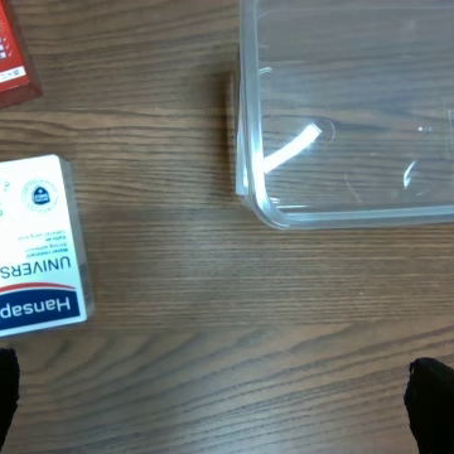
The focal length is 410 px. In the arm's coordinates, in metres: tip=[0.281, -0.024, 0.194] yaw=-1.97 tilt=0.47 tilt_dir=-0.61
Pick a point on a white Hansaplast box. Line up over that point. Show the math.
White Hansaplast box: pixel (3, 203)
Going straight down, the gripper lands at: (178, 274)
Gap right in the image ≈ -0.110 m
Gap up in the image ≈ 0.047 m
Image right, in the arm's axes = (cos(yaw), sin(yaw)) = (cos(-1.97), sin(-1.97)) = (-0.389, -0.921)
Image up, in the arm's axes = (-sin(yaw), cos(yaw)) = (0.921, -0.389)
Move = gap right · image right + gap up · image up = -0.110 · (-0.389, -0.921) + 0.047 · (0.921, -0.389) = (0.086, 0.083) m
Goal = tip + move = (0.281, -0.024) + (0.086, 0.083) = (0.367, 0.059) m
Distance to move = √(0.086² + 0.083²) = 0.120 m
Already lined up (within 0.02 m)? 0.120 ≥ 0.02, so no
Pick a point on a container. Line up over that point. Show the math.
Container: pixel (413, 124)
Going straight down, the gripper lands at: (178, 274)
Gap right in the image ≈ 0.180 m
Gap up in the image ≈ 0.117 m
Image right, in the arm's axes = (cos(yaw), sin(yaw)) = (cos(-1.97), sin(-1.97)) = (-0.389, -0.921)
Image up, in the arm's axes = (-sin(yaw), cos(yaw)) = (0.921, -0.389)
Move = gap right · image right + gap up · image up = 0.180 · (-0.389, -0.921) + 0.117 · (0.921, -0.389) = (0.038, -0.211) m
Goal = tip + move = (0.281, -0.024) + (0.038, -0.211) = (0.319, -0.235) m
Distance to move = √(0.038² + (-0.211)²) = 0.214 m
Already lined up (within 0.02 m)? 0.214 ≥ 0.02, so no
